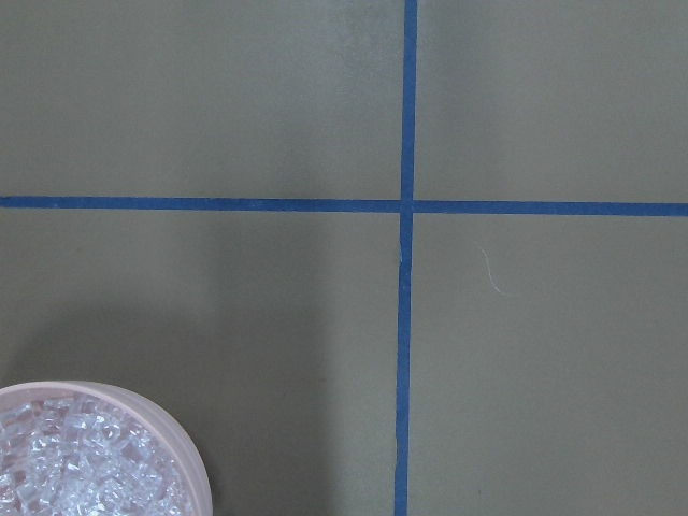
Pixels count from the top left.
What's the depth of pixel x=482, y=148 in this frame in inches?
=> Its depth is about 15.6 inches.
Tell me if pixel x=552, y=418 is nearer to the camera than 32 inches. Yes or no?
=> Yes
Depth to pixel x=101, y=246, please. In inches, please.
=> The depth is 16.2 inches.
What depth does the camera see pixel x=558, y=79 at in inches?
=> Depth: 15.5 inches.
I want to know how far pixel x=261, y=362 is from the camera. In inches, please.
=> Approximately 15.7 inches.
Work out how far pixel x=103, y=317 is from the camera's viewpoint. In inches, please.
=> I'd say 16.1 inches.
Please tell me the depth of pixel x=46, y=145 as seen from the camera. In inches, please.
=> 16.4 inches, roughly.
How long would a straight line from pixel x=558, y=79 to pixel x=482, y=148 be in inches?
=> 3.2 inches or so.
